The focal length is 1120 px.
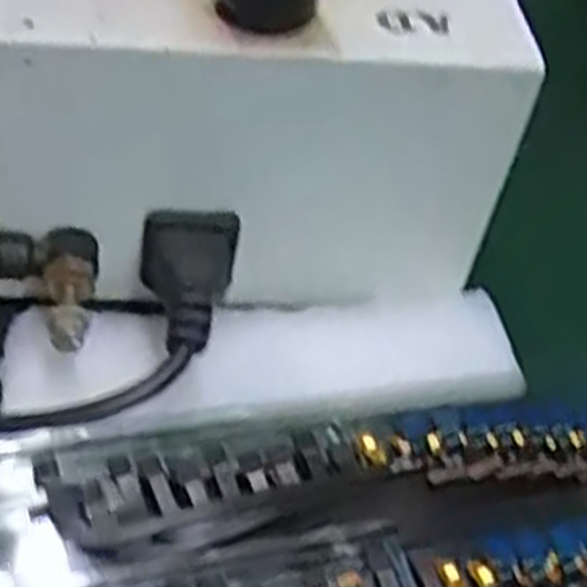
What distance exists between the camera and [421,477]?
322 millimetres

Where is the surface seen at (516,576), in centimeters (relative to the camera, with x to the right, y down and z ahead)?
(5.9, 7.5, 30.6)

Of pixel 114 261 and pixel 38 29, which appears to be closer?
pixel 38 29

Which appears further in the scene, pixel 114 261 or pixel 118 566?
pixel 114 261

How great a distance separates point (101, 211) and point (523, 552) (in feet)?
0.497

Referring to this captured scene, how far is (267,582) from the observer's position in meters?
0.292

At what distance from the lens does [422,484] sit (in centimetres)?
32.0

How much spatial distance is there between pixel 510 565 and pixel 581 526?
0.026m

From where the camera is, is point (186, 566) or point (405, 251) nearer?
point (186, 566)

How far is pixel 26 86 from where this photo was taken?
0.287 meters

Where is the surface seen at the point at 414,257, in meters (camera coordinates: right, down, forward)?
(0.037, -0.011, 0.351)

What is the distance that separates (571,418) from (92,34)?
0.181m

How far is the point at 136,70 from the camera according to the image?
28.6 centimetres

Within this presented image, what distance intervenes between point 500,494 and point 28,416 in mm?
133

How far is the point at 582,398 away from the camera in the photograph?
353mm

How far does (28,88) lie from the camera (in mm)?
287

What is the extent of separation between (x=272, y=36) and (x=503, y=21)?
0.217 feet

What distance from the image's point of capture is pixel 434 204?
33.8 cm

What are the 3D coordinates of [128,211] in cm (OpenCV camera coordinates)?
(-4.9, -2.4, 32.9)

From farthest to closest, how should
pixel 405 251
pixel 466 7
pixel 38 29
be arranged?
pixel 405 251 > pixel 466 7 > pixel 38 29

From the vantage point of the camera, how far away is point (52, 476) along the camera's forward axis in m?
0.306

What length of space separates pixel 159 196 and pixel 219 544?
100mm

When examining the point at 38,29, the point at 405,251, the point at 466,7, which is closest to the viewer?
the point at 38,29
